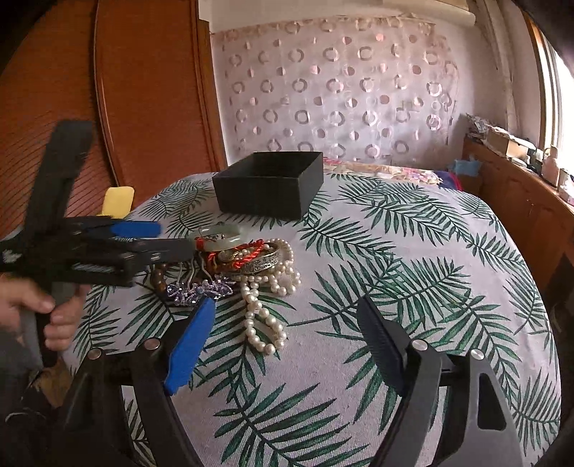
Work out how far pixel (381, 265) is from the camera's viewpoint.
Roughly 0.20 metres.
How far is pixel (314, 140) from where the picture was taken?
Roughly 1.98 metres.
What's the range from the camera to pixel (287, 94)?
Roughly 1.77 metres.
Say the depth of pixel (414, 106).
Roughly 1.45 metres.
Looking at this photo, what's the depth of pixel (305, 346)?
Roughly 0.14 metres.
